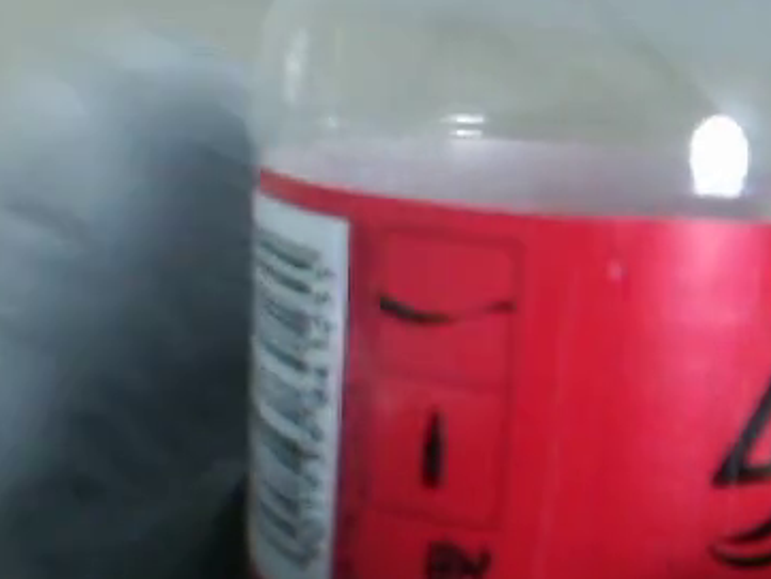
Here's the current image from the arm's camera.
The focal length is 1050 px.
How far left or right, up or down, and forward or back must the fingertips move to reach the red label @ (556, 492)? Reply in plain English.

In gripper coordinates, the offset from the fingertips to the red label @ (556, 492) is 0.2 centimeters to the right, 2.6 centimeters up and 3.1 centimeters back.

